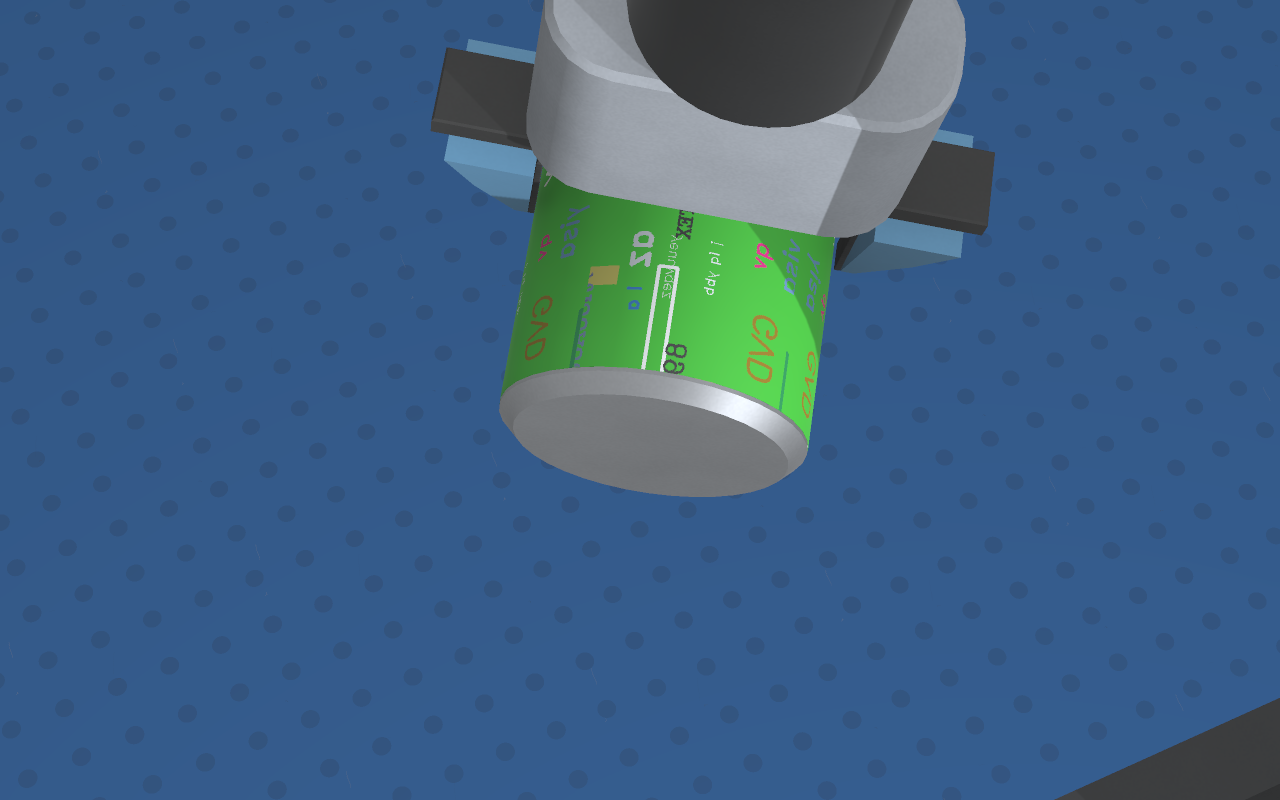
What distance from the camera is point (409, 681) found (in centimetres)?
152.3

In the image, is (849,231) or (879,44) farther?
(849,231)

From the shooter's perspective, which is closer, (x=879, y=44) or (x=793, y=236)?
(x=879, y=44)

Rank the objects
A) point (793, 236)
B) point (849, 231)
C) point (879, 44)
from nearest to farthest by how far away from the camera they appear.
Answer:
point (879, 44)
point (849, 231)
point (793, 236)

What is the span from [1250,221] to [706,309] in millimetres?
1298

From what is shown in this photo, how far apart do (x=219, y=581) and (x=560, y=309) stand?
1.101 meters

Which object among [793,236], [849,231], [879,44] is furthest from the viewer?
[793,236]

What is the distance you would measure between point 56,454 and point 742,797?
0.558m

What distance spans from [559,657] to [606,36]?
113.2 centimetres

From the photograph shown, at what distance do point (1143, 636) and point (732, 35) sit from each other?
4.009 ft

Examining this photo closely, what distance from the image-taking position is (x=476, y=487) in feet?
5.215

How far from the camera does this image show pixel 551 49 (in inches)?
17.05

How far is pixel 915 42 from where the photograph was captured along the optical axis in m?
0.438

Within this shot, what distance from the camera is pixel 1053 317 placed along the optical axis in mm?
1659

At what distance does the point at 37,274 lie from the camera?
5.459ft

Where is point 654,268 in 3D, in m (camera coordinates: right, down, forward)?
(0.003, -0.030, 0.495)

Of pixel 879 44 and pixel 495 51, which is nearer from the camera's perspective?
pixel 879 44

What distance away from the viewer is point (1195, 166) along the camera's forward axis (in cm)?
172.2

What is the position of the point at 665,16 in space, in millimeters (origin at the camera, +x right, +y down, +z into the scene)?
(5, -71, 406)

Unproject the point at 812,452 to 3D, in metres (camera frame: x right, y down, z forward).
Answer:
(0.127, 0.039, 1.606)

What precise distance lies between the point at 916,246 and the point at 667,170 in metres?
0.064

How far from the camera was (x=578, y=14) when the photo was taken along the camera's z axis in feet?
1.412

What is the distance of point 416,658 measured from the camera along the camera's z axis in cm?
153.1
